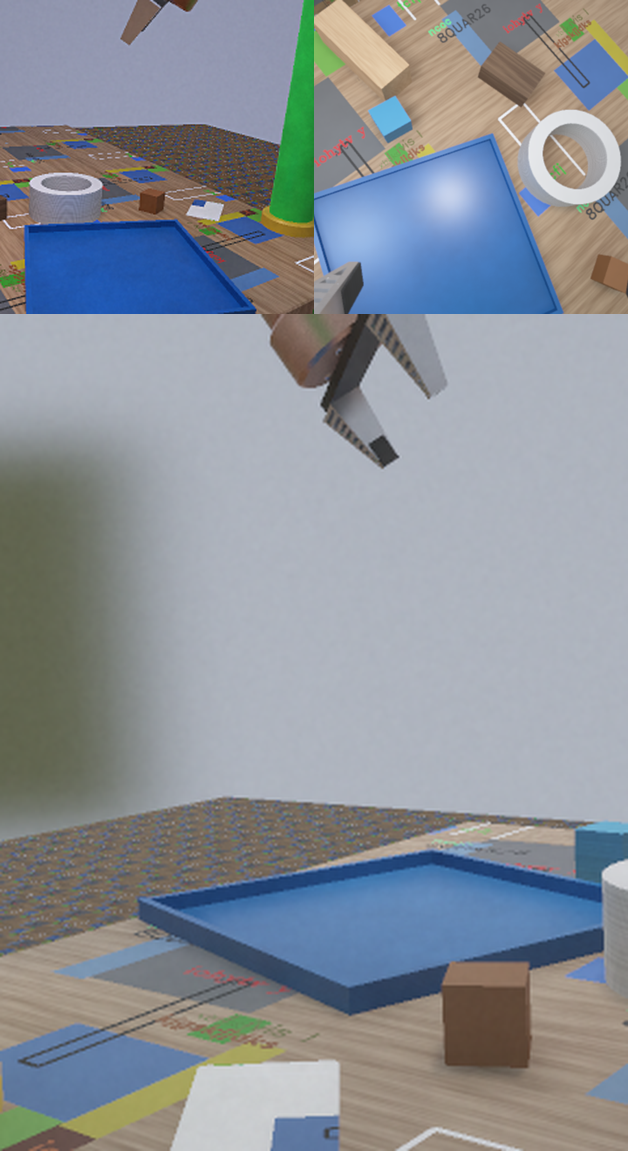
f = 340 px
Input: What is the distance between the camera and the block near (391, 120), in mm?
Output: 373 millimetres
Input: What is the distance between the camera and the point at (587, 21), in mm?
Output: 470 millimetres
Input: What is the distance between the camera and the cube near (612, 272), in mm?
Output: 370 millimetres
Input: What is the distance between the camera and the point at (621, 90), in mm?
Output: 453 millimetres
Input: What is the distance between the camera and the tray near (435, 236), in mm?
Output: 383 millimetres
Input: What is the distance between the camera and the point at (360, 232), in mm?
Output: 375 millimetres
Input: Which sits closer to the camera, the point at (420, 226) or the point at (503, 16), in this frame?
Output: the point at (420, 226)
